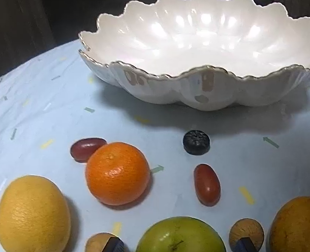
Are the camera and the surface at (292, 171) separated by more than 9cm?
Options: Yes | No
Answer: Yes
Work out how far the surface at (98, 225) is from the surface at (292, 171).
Options: 15.4cm | 9.8cm | 6.3cm
Answer: 15.4cm
How far away does the surface at (309, 66) sit from the point where this was shot?
Options: 9.3cm | 20.2cm | 4.3cm
Answer: 20.2cm
Along the viewing direction, how far away is the surface at (248, 188)?
Options: 31.9cm | 137.5cm | 66.2cm | 15.3cm
Answer: 15.3cm
Between the surface at (218, 245) and the surface at (247, 111), which is further from where the shot was taken?
Options: the surface at (218, 245) | the surface at (247, 111)
Answer: the surface at (247, 111)
Determine whether the surface at (98, 225) is positioned at a distance of less than 7cm from the camera.
Options: No | Yes
Answer: No
